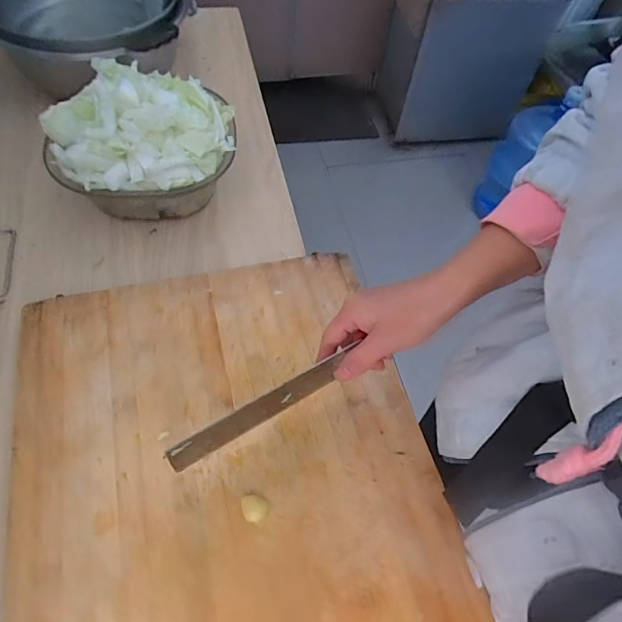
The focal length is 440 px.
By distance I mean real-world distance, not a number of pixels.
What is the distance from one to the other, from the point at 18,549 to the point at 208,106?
0.492 meters

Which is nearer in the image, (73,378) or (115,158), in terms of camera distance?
(73,378)

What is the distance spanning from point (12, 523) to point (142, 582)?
121 mm

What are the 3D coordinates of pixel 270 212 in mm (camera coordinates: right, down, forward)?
(-54, -131, 589)

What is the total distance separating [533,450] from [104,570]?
33.8 centimetres

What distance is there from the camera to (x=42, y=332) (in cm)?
45.0

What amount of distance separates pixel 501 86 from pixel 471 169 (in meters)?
0.323

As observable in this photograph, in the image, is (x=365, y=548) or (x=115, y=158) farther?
(x=115, y=158)

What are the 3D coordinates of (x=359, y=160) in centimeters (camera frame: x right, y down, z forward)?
(18.6, -57.4, 168.4)

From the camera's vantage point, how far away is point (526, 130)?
1.351m

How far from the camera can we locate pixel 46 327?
45.4 cm

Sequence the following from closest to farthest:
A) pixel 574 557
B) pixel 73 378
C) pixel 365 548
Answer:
pixel 574 557 < pixel 365 548 < pixel 73 378

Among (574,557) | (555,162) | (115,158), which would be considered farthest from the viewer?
(115,158)

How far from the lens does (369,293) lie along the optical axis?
0.350 metres

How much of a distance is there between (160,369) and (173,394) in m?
0.032

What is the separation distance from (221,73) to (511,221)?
0.620 metres

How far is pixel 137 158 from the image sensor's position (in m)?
0.486

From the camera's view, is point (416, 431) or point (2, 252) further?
point (2, 252)

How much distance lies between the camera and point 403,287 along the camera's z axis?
1.114ft

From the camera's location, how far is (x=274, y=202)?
0.595 m

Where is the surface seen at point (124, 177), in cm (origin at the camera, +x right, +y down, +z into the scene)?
(-20.7, -14.7, 48.9)

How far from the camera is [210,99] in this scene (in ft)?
1.786

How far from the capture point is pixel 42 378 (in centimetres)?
42.5
